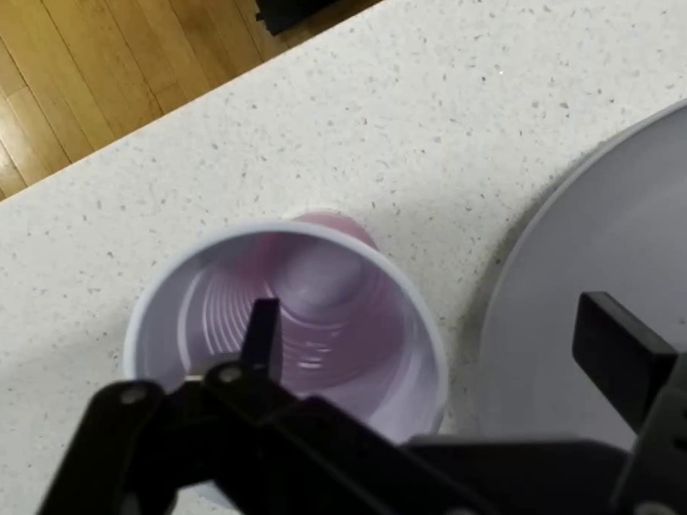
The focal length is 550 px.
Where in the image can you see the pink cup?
(335, 321)

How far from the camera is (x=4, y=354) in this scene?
0.965ft

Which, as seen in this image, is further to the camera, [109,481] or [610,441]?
[610,441]

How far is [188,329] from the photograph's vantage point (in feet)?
0.611

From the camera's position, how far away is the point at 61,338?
0.949ft

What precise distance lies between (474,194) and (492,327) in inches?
2.47

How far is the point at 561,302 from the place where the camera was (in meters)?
0.260

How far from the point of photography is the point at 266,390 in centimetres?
10.6

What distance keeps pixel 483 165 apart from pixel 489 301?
62 millimetres

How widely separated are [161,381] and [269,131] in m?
0.132

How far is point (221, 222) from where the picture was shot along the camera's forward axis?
0.877ft

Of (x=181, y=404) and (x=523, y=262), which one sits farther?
(x=523, y=262)

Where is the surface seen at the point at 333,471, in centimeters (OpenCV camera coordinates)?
(-0.1, 3.1, 7.9)

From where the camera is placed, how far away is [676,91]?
0.785 feet

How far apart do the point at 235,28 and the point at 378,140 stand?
0.949m

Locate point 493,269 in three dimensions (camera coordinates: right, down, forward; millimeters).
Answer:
(71, 6, 264)

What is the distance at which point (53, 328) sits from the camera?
288mm

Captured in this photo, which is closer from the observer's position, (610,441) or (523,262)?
(523,262)
